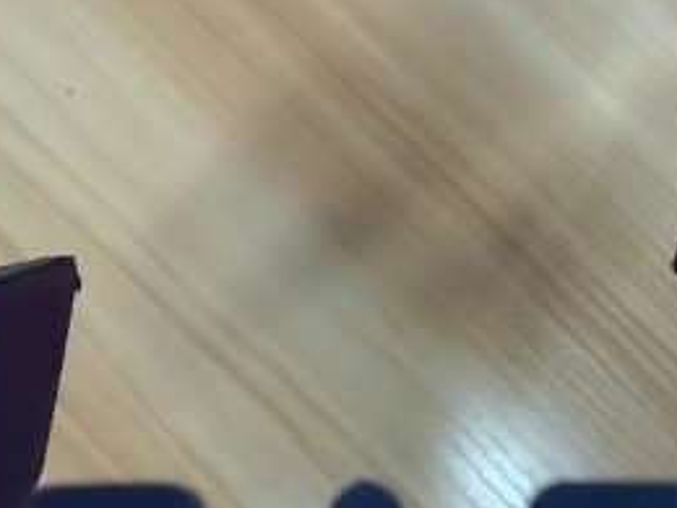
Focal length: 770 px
Operator: I'm wondering how far the spot at x=131, y=449 is from the spot at x=394, y=457. (Unit: mm) Roughly is fine. Don't use digits.
Robot: seventy-seven millimetres
Operator: how far is the spot at x=563, y=35 from the spot at x=287, y=9 in real life
(Unit: mm) Roughly is fine. Don't use digits.
Robot: eighty-two millimetres
Operator: Could you tell me how far apart the spot at x=621, y=371 and the spot at x=467, y=321 really are in mm? Roughly is fine. Don't use digits.
Robot: forty-six millimetres
Operator: From the camera, how far is the spot at x=394, y=457 in mm? Roughly is fine. Don't use digits.
Robot: two hundred twenty millimetres
Operator: Depth to the spot at x=287, y=9, please. (Unit: mm) Roughly is fine. Don't use digits.
Robot: two hundred thirty-eight millimetres
Operator: Is the gap between the camera and the spot at x=563, y=35 smaller than 100 millimetres? Write 1 for yes and 0 for no.
Robot: 0
Operator: Determine whether the spot at x=131, y=449 is located at a distance greater than 120 millimetres from the camera. Write 1 for yes and 0 for no.
Robot: 1
